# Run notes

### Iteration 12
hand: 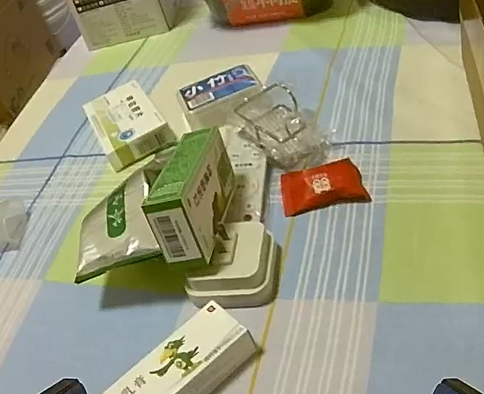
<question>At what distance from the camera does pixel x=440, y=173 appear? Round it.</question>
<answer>About 17 in from the camera.</answer>

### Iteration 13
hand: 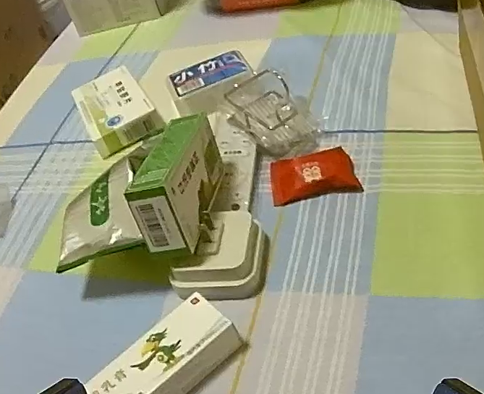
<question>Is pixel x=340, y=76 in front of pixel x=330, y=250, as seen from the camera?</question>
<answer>No</answer>
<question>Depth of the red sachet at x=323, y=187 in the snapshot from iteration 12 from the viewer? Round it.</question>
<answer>Looks like 17 in.</answer>
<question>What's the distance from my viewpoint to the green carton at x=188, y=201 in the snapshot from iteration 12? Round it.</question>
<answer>14 in.</answer>

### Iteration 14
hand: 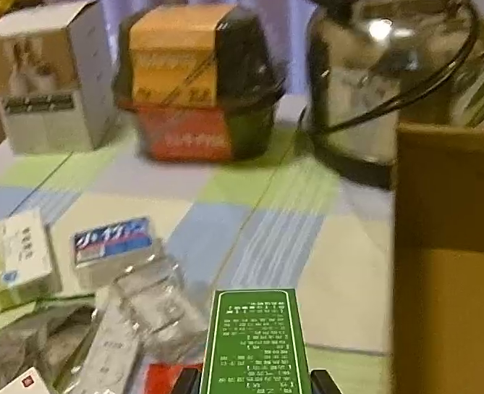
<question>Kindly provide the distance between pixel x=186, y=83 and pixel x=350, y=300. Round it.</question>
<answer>roughly 12 in</answer>
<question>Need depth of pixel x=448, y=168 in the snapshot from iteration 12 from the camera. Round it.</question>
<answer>17 in.</answer>
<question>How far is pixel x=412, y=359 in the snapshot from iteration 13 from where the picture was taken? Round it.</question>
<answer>Close to 12 in.</answer>

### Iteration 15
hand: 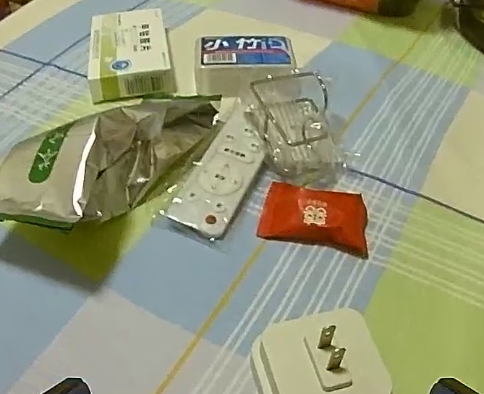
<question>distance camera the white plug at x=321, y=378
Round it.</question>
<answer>The white plug at x=321, y=378 sits about 9 in away.</answer>

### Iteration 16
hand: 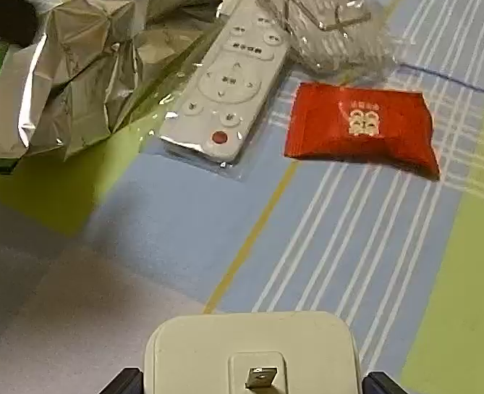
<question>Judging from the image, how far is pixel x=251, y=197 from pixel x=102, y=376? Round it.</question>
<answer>I'd say 4 in.</answer>
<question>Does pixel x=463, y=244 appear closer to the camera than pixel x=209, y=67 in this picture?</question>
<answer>Yes</answer>
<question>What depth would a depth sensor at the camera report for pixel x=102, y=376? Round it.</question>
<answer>Approximately 7 in.</answer>
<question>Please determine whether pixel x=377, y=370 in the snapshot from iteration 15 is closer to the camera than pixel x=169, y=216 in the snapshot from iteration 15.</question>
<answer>Yes</answer>
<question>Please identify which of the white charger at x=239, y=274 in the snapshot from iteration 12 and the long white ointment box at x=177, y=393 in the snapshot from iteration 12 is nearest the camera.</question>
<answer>The long white ointment box.</answer>
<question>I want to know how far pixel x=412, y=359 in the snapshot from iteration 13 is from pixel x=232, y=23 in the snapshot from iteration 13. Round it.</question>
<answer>About 20 in.</answer>
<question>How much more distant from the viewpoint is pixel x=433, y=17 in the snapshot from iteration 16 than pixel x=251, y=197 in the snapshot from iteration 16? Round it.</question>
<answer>Something like 3 in.</answer>
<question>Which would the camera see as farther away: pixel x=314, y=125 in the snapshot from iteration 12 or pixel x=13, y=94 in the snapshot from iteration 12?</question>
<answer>Pixel x=13, y=94 in the snapshot from iteration 12.</answer>
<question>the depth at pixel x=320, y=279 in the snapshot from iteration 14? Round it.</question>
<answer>It's 19 in away.</answer>
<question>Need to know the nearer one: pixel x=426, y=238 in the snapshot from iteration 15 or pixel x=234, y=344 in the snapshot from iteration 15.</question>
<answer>Pixel x=234, y=344 in the snapshot from iteration 15 sits closer.</answer>
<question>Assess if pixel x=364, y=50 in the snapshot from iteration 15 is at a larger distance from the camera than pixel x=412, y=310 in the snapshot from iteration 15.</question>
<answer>Yes</answer>
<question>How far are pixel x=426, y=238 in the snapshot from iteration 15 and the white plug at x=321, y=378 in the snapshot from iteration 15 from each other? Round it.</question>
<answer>My estimate is 6 in.</answer>
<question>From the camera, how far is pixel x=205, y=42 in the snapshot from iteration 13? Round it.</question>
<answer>The depth is 26 in.</answer>
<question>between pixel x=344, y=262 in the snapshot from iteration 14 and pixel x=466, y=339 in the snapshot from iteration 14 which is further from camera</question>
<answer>Pixel x=344, y=262 in the snapshot from iteration 14 is further.</answer>
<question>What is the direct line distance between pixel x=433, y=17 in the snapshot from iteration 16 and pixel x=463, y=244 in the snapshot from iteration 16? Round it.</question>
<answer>It comes to 7 in.</answer>
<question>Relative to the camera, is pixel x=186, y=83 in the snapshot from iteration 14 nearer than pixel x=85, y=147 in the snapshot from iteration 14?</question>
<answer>Yes</answer>
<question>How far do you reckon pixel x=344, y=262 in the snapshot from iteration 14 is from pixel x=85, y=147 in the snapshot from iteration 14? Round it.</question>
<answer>Close to 16 in.</answer>
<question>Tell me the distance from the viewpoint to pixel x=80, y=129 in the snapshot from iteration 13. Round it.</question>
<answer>Approximately 23 in.</answer>
